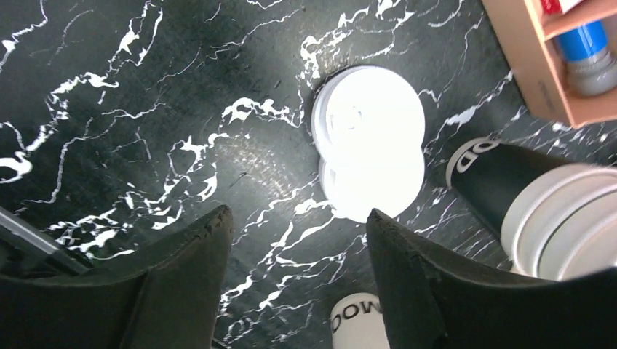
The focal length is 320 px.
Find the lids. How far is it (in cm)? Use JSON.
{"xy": [367, 123], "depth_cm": 23.5}
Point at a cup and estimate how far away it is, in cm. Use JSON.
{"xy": [509, 182], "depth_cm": 21.7}
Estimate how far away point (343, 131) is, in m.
0.229
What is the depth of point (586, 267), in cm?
15.5
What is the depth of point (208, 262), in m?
0.109
